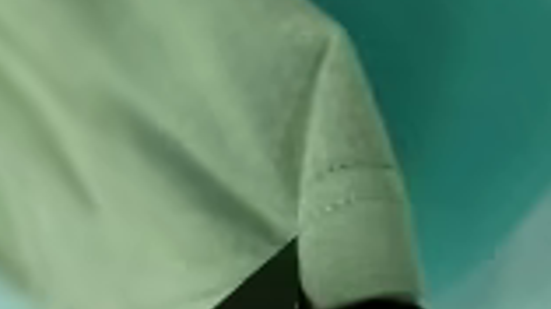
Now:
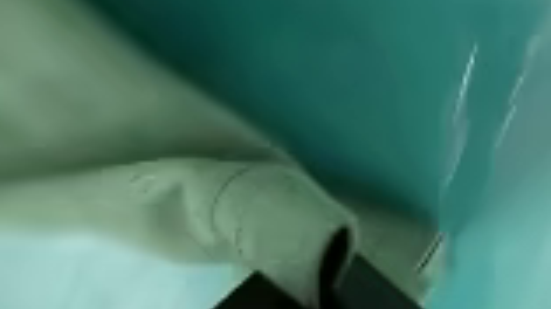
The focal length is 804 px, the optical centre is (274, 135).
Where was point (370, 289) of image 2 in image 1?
on the gripper
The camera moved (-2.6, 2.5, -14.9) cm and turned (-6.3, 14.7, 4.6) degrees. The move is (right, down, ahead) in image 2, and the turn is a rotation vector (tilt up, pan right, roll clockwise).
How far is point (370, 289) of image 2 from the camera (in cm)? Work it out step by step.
Same point in image 1: it moves with the camera, so can't triangulate
Depth ≈ 13.6 cm
